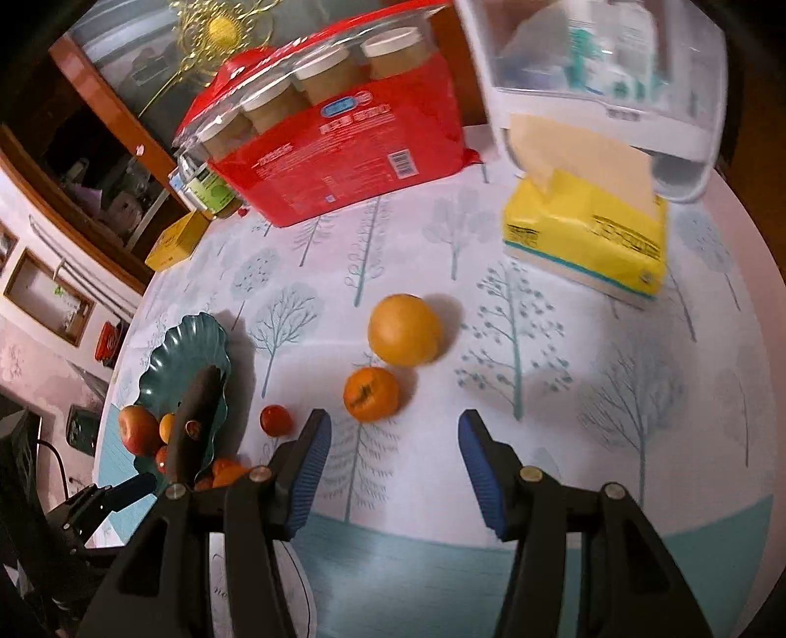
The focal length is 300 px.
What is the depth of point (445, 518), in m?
0.171
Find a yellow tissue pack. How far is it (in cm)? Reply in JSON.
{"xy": [584, 241], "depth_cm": 17.1}
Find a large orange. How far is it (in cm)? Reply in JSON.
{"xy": [405, 329], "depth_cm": 19.4}
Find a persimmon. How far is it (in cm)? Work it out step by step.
Position in the image: (371, 392)
Opposite edges: (343, 403), (400, 384)
Apparent size = sqrt((400 - 343)**2 + (403 - 384)**2) = 60 px
Physical size ~ 4.1 cm
Depth = focal length * physical size / apparent size = 300 * 4.1 / 60 = 20.5 cm
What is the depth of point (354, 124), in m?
0.240
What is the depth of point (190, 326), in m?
0.334
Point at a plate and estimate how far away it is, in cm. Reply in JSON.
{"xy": [181, 358], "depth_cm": 34.0}
